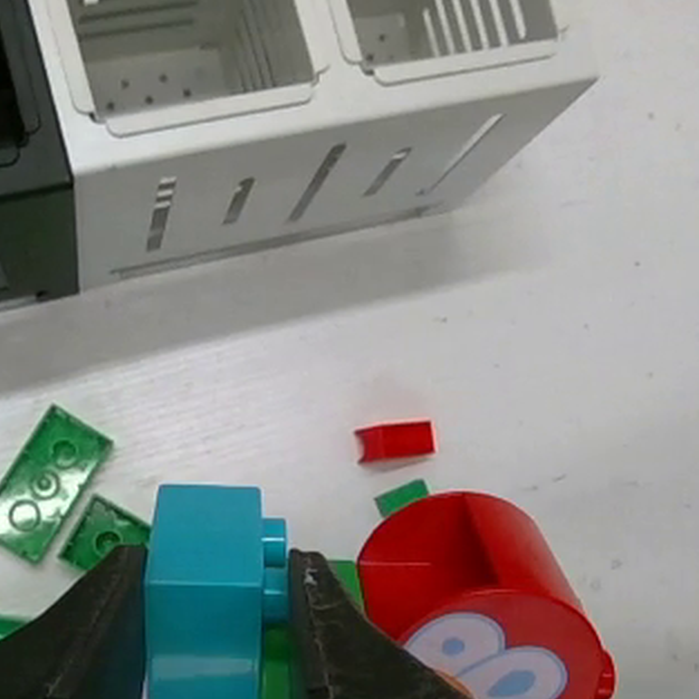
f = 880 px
The distance between the lens and the teal lego at pixel 217,557 is 14 cm.
The straight-line distance between the teal lego at pixel 217,557 and the green brick at pixel 30,505 is 26 cm.
To fit around the green brick at pixel 30,505, the fingers should spread 3 cm.
By my estimate, the green brick at pixel 30,505 is 38 cm from the camera.
Measured along its longest side, the green brick at pixel 30,505 is about 6 cm.
